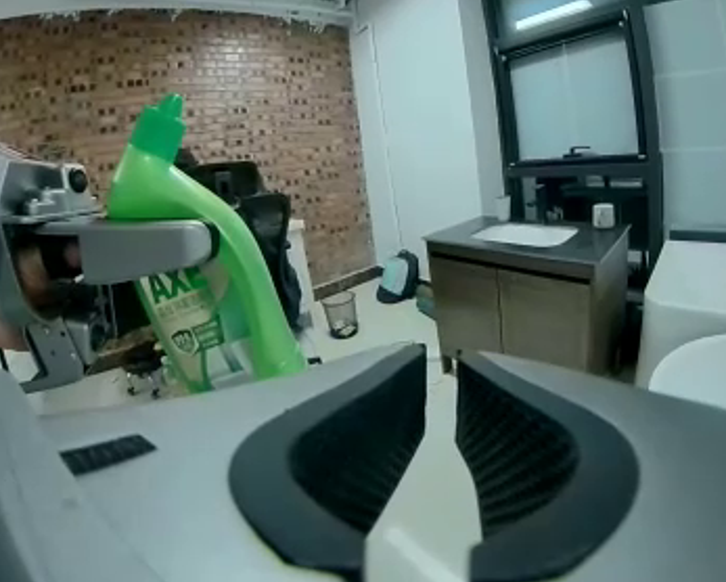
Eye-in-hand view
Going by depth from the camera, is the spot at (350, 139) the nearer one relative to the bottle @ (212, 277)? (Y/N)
N
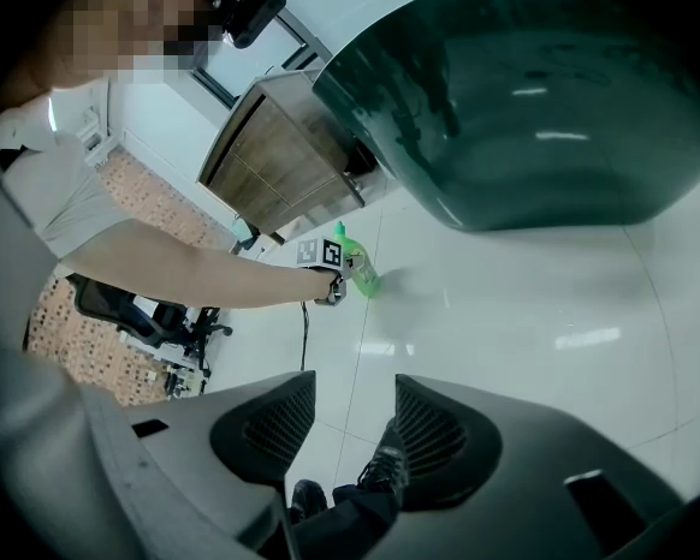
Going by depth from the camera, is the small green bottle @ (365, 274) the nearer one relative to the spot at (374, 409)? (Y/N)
N
